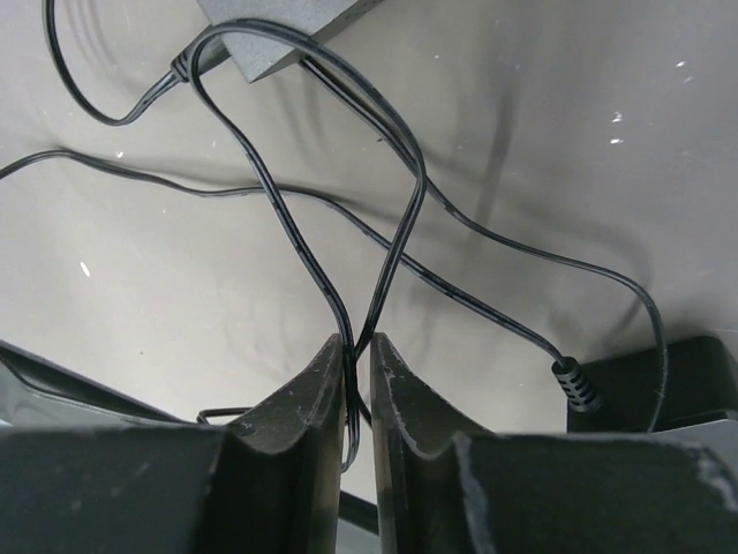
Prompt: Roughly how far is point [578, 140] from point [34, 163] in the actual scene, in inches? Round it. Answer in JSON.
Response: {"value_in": 9}

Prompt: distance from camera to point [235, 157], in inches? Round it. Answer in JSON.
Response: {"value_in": 6}

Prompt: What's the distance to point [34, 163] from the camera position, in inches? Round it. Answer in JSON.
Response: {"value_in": 8}

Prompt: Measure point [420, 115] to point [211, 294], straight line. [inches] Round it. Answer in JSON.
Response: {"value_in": 5}

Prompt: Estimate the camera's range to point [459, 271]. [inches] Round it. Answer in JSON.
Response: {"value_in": 6}

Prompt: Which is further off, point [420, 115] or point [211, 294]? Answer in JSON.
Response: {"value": "point [211, 294]"}

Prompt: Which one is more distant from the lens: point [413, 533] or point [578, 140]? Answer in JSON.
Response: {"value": "point [578, 140]"}

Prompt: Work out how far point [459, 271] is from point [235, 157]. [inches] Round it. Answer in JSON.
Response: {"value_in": 3}

